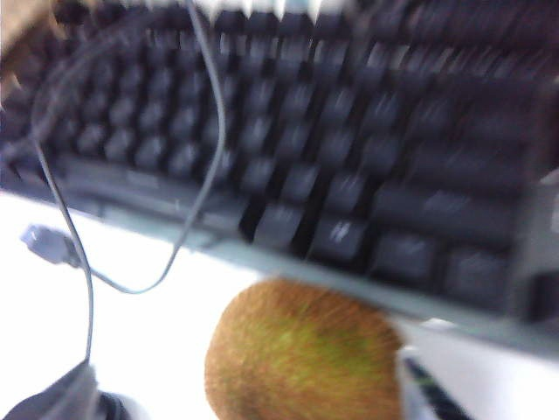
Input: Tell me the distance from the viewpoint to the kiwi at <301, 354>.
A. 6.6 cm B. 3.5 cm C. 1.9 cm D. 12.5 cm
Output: D.
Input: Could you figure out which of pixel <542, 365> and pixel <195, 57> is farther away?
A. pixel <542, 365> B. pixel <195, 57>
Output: B.
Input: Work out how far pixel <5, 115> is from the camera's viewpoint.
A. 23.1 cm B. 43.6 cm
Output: A.
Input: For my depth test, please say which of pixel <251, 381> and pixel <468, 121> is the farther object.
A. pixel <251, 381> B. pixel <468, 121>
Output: B.
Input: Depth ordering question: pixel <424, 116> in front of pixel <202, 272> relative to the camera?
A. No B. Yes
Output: B.
